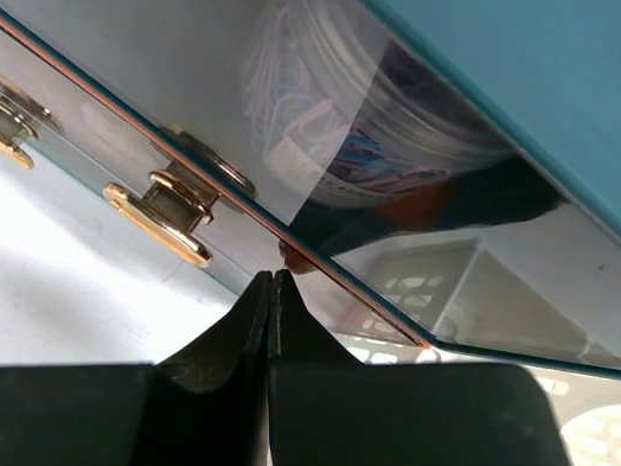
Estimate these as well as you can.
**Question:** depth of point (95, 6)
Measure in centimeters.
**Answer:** 8.3

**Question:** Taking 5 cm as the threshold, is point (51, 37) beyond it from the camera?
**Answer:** Yes

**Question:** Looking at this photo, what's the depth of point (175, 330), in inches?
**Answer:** 10.1

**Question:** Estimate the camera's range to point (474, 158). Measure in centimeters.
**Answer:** 6.5

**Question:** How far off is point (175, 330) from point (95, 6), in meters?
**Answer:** 0.202

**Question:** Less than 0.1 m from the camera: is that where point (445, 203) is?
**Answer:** Yes

